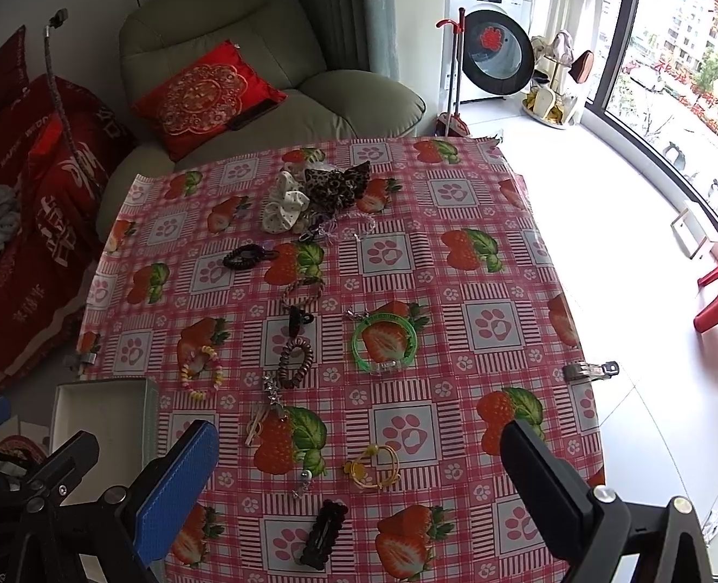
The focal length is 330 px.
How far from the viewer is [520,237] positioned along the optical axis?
1.535 feet

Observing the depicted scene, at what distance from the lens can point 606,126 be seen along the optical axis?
5.055ft

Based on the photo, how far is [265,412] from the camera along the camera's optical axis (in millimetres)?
354

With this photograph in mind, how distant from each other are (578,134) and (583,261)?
3.845 feet

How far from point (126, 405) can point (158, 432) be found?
0.068 m

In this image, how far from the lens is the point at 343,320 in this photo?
0.411 metres

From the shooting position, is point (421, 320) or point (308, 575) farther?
point (421, 320)

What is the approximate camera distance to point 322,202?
49.8 cm

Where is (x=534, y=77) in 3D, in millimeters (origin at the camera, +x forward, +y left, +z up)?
(1602, -1104, 1412)

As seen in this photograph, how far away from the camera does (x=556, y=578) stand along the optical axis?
0.217 metres

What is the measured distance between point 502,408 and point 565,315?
0.170 meters

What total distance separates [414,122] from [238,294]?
0.696 metres

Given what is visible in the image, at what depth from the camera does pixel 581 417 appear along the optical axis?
12.69 inches

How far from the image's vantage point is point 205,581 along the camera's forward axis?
24.3 centimetres

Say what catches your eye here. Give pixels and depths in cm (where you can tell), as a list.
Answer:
- green bangle (383, 344)
- black hair clip (321, 536): 27.3 cm

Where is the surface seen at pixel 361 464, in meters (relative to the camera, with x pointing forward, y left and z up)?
(0.318, -0.002, -0.181)

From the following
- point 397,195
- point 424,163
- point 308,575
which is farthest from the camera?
point 424,163
